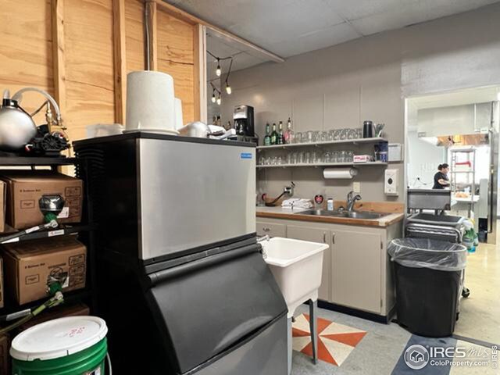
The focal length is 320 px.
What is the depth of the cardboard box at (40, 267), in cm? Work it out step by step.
Opposite edges: (4, 275), (86, 263)
Real span ≈ 34.9 cm
Apparent span = sqrt((86 - 4)^2 + (275 - 263)^2) = 83 px
Distance = focal length * real span / apparent span = 320 * 34.9 / 83 = 134.6 cm
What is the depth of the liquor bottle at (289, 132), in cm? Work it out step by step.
Opposite edges: (288, 117), (289, 143)
Real span ≈ 33.0 cm
Apparent span = sqrt((289 - 288)^2 + (143 - 117)^2) = 26 px
Distance = focal length * real span / apparent span = 320 * 33.0 / 26 = 406.2 cm
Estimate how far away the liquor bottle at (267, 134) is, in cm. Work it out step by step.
Opposite edges: (267, 122), (267, 145)
Real span ≈ 30.6 cm
Apparent span = 145 - 122 = 23 px
Distance = focal length * real span / apparent span = 320 * 30.6 / 23 = 425.7 cm
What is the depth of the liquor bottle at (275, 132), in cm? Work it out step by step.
Opposite edges: (274, 122), (274, 144)
Real span ≈ 29.1 cm
Apparent span = 144 - 122 = 22 px
Distance = focal length * real span / apparent span = 320 * 29.1 / 22 = 423.3 cm
